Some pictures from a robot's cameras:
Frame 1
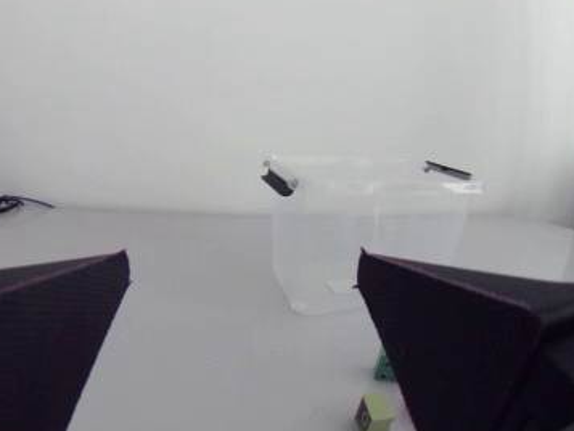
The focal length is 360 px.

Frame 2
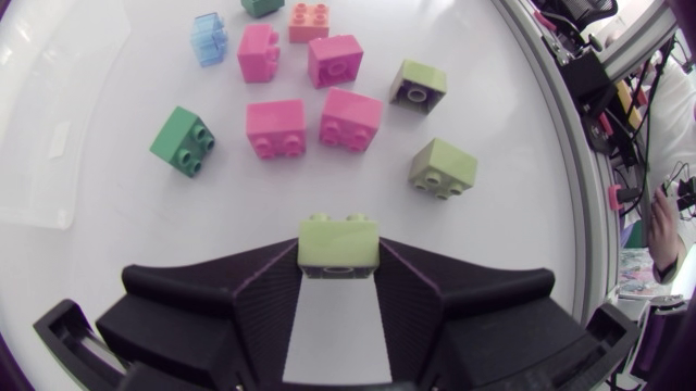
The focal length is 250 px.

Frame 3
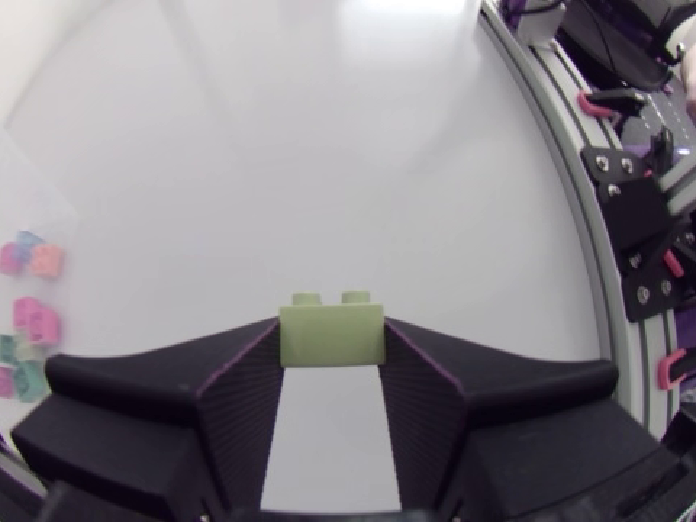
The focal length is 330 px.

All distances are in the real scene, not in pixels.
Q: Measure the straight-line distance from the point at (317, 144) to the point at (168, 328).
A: I'd say 201 mm.
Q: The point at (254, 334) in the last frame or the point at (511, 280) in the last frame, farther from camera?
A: It would be the point at (511, 280) in the last frame.
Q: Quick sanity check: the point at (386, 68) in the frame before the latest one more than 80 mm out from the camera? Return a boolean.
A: true
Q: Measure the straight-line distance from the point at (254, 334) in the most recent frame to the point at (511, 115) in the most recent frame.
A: Estimated: 335 mm.
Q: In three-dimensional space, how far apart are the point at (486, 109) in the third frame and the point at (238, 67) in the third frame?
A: My estimate is 283 mm.
